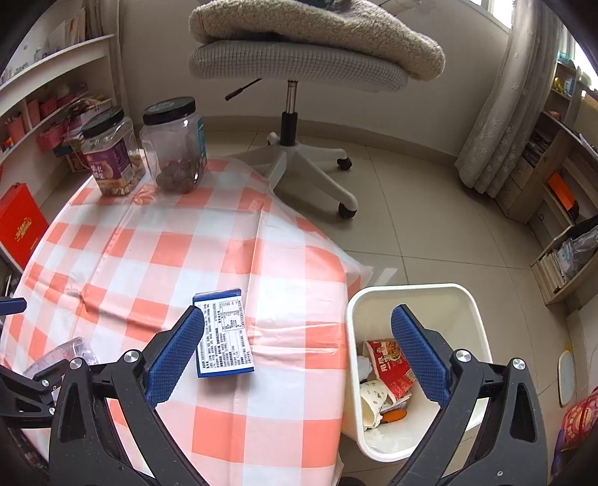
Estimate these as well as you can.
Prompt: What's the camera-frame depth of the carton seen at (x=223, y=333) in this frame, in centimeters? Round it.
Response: Maybe 21 centimeters.

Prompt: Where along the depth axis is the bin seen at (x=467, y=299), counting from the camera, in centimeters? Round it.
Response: The depth is 29 centimeters.

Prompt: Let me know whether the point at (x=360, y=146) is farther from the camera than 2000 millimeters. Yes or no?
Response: no

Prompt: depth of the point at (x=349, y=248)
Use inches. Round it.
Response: Around 27 inches.

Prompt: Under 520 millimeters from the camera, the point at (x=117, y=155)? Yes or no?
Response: yes

